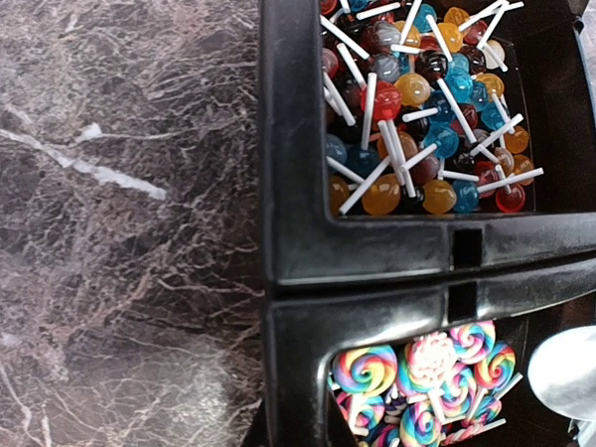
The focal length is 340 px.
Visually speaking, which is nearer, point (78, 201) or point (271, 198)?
point (271, 198)

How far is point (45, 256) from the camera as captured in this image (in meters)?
0.11

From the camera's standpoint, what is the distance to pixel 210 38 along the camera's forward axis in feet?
0.43

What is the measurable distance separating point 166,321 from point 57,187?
2.82 inches

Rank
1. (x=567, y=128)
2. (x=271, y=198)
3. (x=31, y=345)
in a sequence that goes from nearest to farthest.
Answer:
(x=271, y=198), (x=31, y=345), (x=567, y=128)

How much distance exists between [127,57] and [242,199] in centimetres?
8.0

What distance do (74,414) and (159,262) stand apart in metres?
0.09

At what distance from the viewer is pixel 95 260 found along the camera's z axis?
0.393ft

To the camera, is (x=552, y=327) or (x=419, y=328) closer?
(x=419, y=328)

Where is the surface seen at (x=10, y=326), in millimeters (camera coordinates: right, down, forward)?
(-125, 45, 107)

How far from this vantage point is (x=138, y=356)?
12.5cm

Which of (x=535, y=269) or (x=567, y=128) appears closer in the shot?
(x=535, y=269)

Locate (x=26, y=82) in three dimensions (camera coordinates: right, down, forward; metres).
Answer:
(-0.117, -0.061, 0.106)

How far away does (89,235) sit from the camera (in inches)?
4.67

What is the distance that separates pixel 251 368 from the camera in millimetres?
140

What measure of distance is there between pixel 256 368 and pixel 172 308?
45 mm

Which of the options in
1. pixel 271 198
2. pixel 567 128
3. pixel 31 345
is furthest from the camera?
pixel 567 128

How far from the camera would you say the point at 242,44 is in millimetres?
134

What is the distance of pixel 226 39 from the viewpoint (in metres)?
0.13

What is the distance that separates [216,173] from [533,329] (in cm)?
17.7

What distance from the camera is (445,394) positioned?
131 mm

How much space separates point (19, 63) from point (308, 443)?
176 millimetres

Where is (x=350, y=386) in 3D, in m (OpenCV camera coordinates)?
(0.020, 0.062, 0.118)
